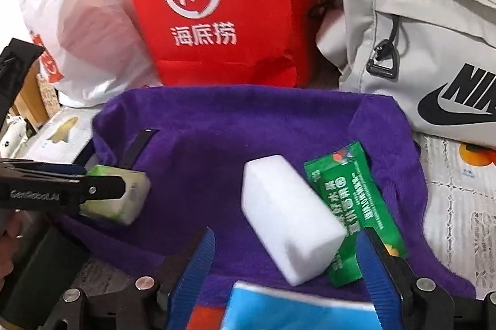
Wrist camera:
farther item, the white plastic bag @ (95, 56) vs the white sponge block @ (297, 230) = white plastic bag
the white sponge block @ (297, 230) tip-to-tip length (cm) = 8.9
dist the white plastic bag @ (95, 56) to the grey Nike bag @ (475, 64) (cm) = 47.3
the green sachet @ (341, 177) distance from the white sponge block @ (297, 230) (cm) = 8.4
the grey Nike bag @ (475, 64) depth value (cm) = 19.4
